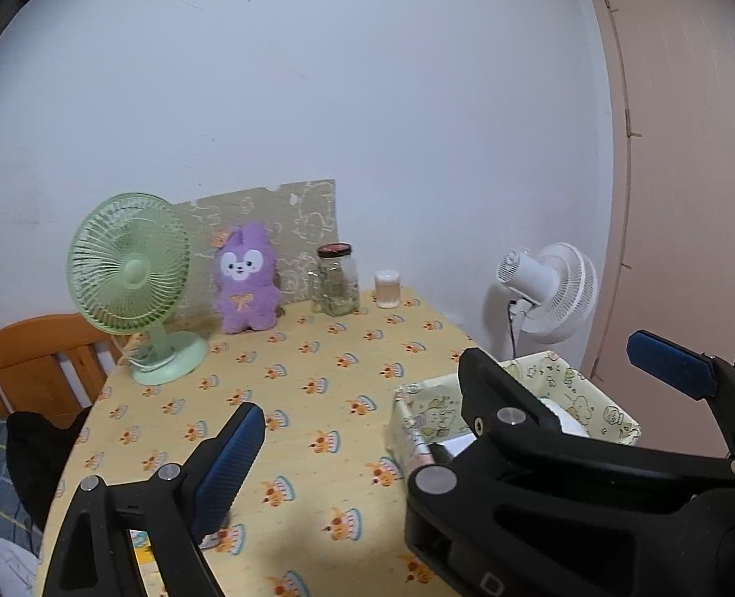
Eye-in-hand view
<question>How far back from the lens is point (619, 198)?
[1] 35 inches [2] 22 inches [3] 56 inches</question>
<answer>[1]</answer>
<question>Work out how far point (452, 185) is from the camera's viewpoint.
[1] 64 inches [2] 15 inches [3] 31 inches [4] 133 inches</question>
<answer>[3]</answer>
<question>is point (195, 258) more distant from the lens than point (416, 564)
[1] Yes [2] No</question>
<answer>[1]</answer>
